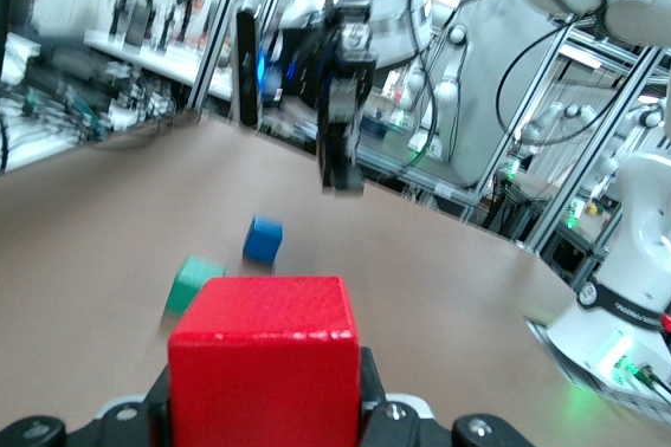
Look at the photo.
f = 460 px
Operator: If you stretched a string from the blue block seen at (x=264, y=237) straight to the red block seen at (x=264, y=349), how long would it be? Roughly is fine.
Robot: 608 millimetres
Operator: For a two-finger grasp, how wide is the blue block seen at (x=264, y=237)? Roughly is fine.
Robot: 54 millimetres
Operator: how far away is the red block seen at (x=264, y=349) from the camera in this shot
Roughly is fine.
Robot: 113 millimetres
